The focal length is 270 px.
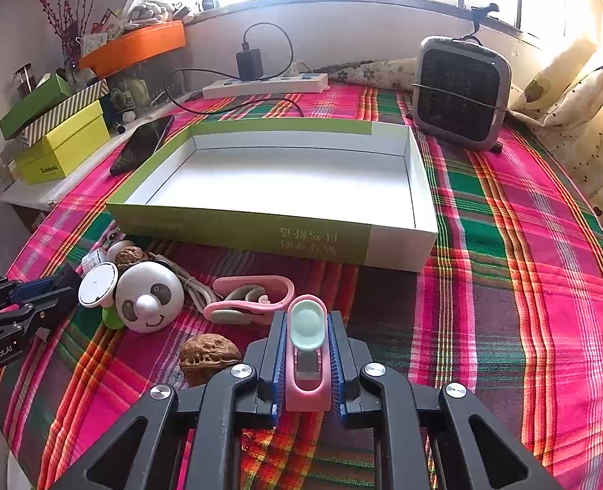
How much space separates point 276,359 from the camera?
8.6 centimetres

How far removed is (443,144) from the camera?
274mm

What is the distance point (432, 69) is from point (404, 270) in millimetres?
250

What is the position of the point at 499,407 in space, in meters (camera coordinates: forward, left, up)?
(0.090, -0.104, -0.084)

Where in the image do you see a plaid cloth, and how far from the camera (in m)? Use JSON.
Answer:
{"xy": [500, 265], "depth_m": 0.151}

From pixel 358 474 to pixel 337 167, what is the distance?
232mm

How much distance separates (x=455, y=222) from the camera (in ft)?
0.599

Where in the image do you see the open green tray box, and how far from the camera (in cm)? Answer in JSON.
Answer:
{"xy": [245, 231], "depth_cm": 16.2}

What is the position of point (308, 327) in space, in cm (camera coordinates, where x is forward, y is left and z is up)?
(10.7, -0.3, -3.4)

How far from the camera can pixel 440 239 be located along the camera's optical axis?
0.172m

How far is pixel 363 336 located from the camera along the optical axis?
0.131 metres

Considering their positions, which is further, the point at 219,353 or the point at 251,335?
the point at 251,335

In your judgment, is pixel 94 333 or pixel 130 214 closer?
pixel 94 333

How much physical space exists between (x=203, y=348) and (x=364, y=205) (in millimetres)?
150

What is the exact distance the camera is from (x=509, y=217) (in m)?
0.183

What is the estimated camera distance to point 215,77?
0.569 meters

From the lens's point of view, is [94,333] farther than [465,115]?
No

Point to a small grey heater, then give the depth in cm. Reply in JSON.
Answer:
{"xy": [461, 92], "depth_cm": 22.4}

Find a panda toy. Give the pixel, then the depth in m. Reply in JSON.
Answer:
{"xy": [148, 296], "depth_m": 0.130}

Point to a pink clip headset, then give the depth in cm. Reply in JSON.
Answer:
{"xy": [249, 300], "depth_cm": 13.6}

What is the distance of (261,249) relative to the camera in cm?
17.2
